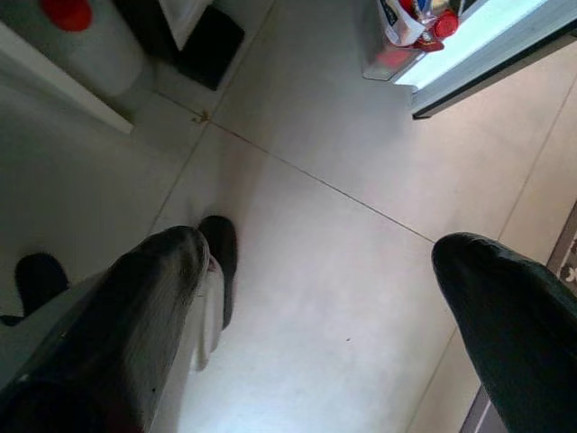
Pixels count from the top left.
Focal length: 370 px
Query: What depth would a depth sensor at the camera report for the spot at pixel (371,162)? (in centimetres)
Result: 66.1 centimetres
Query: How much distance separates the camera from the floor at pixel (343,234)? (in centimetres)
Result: 65.9 centimetres
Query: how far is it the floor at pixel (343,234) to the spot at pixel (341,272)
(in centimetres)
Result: 7.1 centimetres
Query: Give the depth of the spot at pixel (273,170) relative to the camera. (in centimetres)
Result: 64.0 centimetres
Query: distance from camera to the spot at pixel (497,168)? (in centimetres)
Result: 68.3 centimetres
